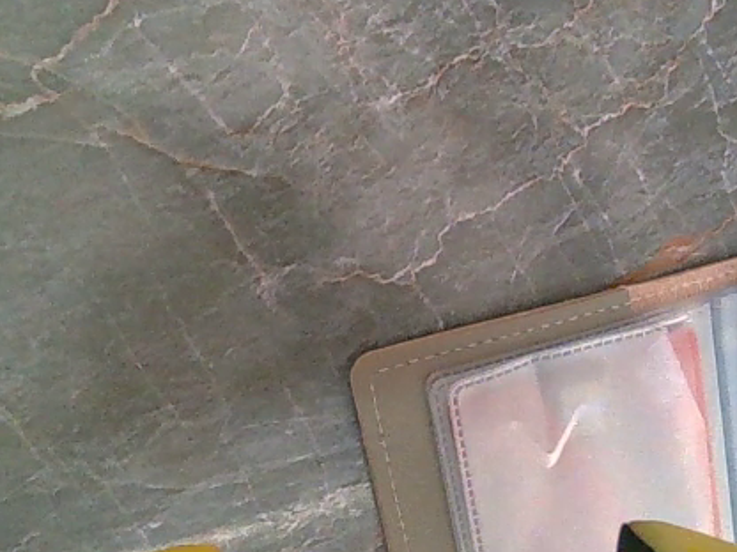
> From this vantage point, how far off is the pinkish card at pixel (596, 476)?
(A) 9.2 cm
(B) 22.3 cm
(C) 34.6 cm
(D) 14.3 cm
D
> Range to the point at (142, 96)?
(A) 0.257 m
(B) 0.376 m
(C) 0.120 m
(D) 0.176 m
C
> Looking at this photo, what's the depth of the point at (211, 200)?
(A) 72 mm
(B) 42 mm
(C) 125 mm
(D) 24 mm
C
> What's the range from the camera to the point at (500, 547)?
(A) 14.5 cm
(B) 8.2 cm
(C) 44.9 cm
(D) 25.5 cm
A
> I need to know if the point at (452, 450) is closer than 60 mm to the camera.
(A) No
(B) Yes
A
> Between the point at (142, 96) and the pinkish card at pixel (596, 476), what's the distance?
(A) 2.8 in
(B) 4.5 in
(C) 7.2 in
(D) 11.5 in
B
